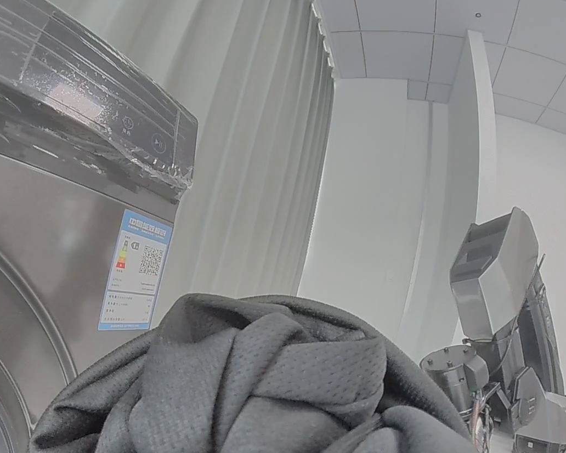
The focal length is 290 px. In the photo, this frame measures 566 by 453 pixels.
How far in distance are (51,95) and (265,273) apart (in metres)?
1.60

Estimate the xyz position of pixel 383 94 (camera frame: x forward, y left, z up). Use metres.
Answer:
(2.821, -1.024, 1.325)

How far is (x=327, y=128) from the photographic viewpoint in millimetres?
2724

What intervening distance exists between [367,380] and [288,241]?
1.95 metres

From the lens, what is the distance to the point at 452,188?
2488 millimetres

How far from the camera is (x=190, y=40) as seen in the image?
0.85 m

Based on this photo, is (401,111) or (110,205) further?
(401,111)

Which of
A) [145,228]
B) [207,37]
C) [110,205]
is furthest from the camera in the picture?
[207,37]

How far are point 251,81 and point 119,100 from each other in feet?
3.89

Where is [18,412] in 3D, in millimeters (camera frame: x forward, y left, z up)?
(127, 202, -139)

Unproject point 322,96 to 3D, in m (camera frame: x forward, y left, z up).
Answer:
(2.445, -0.360, 1.109)

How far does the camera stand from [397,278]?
2420 millimetres

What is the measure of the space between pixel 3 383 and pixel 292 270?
2133 mm

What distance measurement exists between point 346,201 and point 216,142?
177.7cm

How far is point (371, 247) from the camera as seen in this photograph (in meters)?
2.51

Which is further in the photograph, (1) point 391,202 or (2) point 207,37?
(1) point 391,202

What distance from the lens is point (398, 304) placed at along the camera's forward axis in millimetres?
2371

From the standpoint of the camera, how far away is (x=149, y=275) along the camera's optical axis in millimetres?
252

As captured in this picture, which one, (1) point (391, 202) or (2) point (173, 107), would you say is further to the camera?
(1) point (391, 202)

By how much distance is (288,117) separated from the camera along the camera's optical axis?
5.691ft

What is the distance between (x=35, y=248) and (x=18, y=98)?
100 millimetres

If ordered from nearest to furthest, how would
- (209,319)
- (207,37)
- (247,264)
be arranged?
(209,319) → (207,37) → (247,264)

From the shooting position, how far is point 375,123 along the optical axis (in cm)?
276.3
